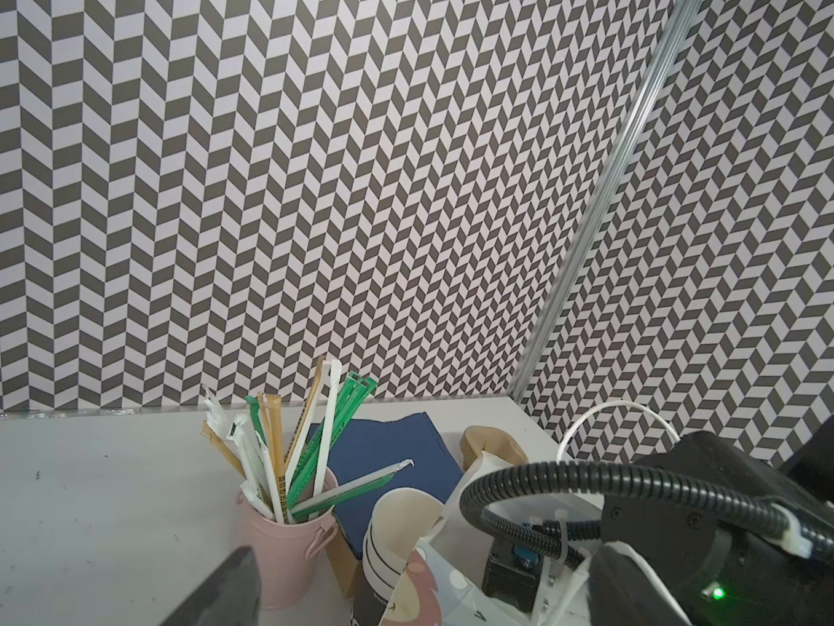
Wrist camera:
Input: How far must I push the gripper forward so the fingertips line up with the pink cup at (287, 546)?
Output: 202mm
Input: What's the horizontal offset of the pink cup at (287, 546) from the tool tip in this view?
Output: Left: 113mm
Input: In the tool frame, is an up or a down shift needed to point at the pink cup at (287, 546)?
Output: Down
